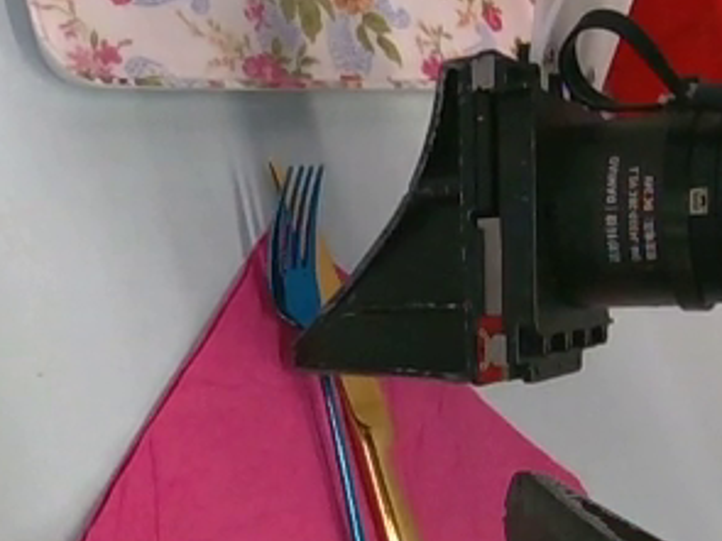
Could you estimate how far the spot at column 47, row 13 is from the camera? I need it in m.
0.340 metres.
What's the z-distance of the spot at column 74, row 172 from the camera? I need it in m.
0.331 metres.
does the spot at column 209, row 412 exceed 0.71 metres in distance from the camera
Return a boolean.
False
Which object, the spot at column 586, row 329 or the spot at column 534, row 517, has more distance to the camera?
The spot at column 586, row 329.
